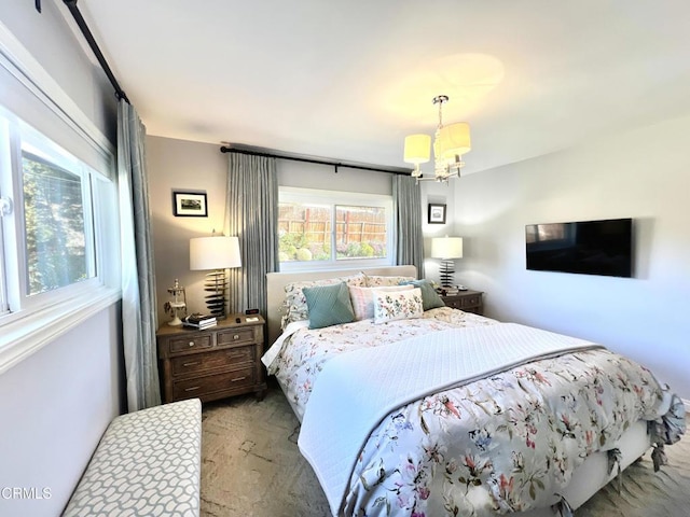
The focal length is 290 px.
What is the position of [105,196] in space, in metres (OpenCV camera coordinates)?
(-1.67, -0.43, 2.02)

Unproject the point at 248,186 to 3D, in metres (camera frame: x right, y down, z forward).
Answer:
(-0.99, -0.74, 2.99)

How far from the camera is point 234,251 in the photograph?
8.64 feet

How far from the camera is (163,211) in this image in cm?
274

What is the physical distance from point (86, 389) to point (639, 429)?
10.2ft

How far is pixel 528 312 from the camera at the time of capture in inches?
139

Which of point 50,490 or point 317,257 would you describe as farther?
point 317,257

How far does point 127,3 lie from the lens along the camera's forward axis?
1230mm

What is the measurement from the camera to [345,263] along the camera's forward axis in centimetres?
370

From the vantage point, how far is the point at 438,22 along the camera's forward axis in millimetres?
1325

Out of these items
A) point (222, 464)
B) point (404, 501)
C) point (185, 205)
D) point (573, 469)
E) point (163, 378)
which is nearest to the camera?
point (404, 501)

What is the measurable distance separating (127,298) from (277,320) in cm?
137

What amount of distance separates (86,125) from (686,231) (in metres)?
4.29

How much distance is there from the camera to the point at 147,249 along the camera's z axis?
6.97 ft

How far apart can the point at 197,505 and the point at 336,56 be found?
2.21 meters

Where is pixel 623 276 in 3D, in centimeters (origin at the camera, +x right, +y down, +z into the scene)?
(258, 16, 269)

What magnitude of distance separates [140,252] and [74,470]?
1.28m

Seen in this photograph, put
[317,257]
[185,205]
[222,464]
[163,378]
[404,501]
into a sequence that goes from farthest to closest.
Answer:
[317,257] > [185,205] > [163,378] > [222,464] > [404,501]

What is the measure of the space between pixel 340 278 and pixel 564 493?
2.33m

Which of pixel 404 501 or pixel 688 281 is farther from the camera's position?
pixel 688 281

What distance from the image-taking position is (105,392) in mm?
1709

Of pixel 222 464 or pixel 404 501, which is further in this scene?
pixel 222 464

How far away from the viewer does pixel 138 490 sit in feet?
3.93
